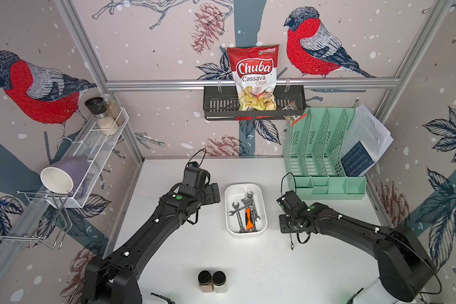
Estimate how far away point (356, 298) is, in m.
0.634
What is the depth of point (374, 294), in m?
0.560
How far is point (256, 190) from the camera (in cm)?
104.0
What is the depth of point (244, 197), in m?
1.067
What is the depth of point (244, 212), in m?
1.009
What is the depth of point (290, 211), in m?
0.705
